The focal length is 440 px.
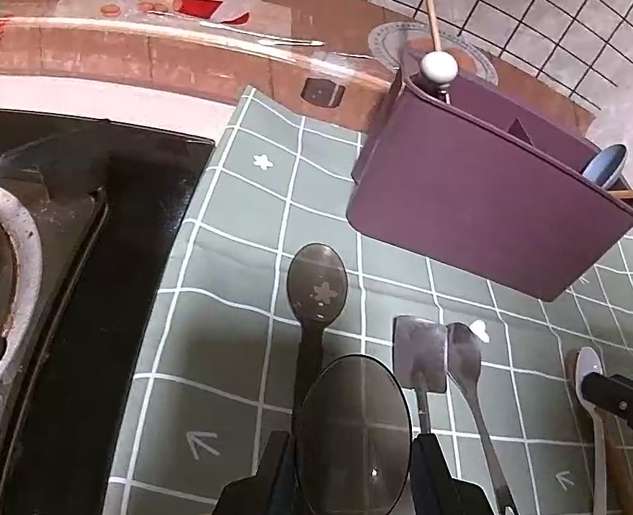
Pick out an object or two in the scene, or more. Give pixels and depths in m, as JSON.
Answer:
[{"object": "translucent dark spoon", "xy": [353, 440], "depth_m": 0.109}]

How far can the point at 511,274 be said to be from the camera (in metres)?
0.294

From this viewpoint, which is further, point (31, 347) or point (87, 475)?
point (31, 347)

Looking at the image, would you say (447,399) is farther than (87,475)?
Yes

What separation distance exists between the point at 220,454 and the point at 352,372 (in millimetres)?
79

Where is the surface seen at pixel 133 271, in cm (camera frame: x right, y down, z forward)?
(-9.3, 0.4, 21.1)

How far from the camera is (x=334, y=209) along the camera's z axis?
0.300m

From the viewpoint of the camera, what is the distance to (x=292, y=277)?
24.1 centimetres

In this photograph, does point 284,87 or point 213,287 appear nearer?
point 213,287

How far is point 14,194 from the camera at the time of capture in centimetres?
21.3

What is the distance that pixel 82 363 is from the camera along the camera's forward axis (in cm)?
16.9

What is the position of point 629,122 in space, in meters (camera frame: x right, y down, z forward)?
(0.306, -0.150, 0.350)

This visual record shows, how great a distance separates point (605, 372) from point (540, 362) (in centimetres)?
7.2

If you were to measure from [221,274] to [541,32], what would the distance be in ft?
1.057

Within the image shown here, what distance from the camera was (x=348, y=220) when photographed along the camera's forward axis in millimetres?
295

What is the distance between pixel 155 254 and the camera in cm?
22.3

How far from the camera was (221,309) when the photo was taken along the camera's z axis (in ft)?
0.688

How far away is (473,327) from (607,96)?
11.00 inches
